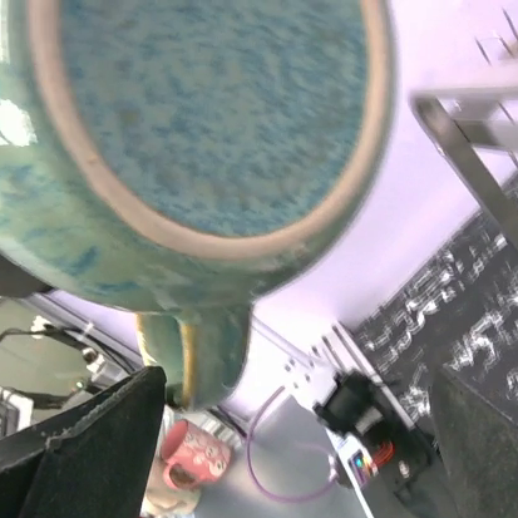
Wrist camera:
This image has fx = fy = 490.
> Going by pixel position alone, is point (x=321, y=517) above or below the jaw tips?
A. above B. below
B
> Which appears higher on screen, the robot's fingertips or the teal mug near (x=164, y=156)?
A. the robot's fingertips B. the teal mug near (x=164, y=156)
B
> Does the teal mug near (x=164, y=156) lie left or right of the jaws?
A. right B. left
B
